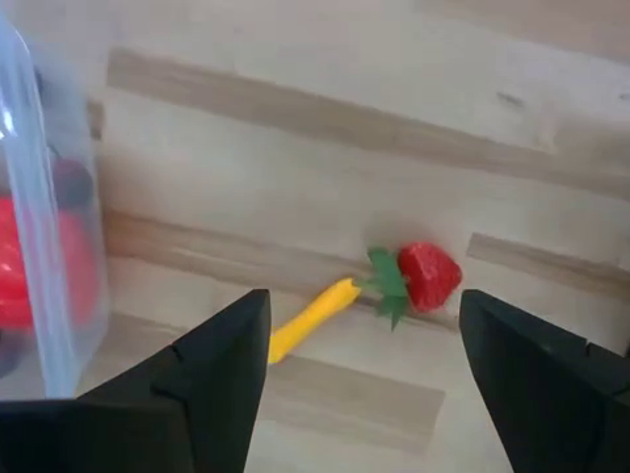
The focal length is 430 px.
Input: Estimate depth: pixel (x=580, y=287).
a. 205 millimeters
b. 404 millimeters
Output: a
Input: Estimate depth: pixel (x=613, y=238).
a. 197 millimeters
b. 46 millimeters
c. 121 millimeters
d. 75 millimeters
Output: a
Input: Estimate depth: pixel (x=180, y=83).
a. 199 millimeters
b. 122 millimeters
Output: a
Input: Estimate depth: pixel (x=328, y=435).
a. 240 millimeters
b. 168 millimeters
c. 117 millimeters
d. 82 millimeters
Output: a
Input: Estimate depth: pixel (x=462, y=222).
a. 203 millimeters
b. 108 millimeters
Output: a
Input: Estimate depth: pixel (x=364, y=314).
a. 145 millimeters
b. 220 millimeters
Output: b
